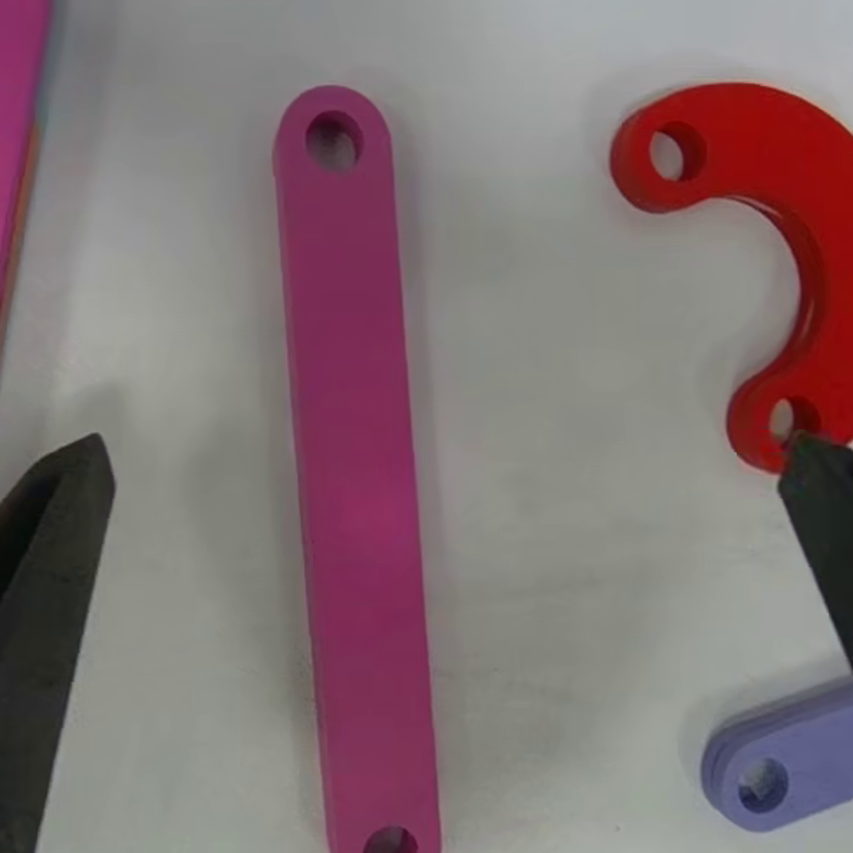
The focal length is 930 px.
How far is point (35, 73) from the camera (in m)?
0.129
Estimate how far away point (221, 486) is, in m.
0.149
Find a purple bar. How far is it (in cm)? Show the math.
Position in the image: (796, 763)
Edge pixels: (767, 706), (811, 815)
Apparent size = sqrt((811 - 767)^2 + (815 - 706)^2) = 118 px
True size: about 2.1 cm
Distance from the camera = focal length * true size / apparent size = 930 * 2.1 / 118 = 16.6 cm
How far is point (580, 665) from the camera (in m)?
0.163
